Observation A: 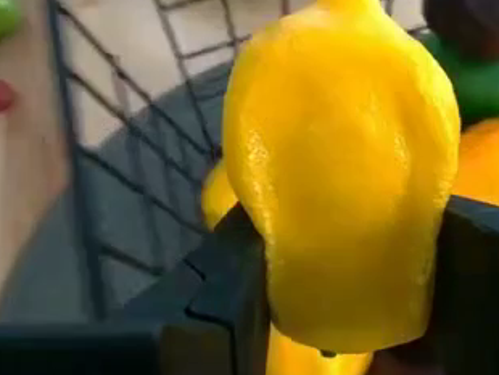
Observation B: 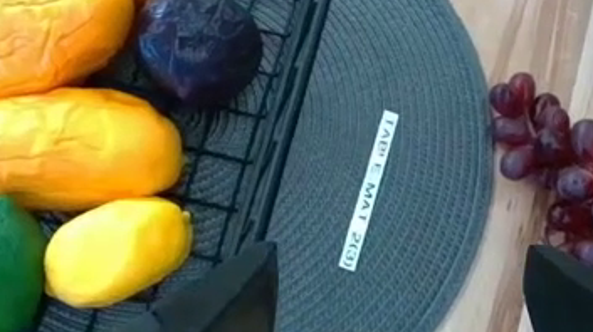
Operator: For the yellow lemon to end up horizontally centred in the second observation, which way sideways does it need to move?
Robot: right
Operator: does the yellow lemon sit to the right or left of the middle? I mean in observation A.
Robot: right
